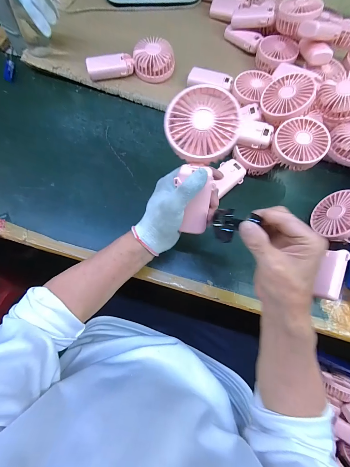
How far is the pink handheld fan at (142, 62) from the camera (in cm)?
49.3
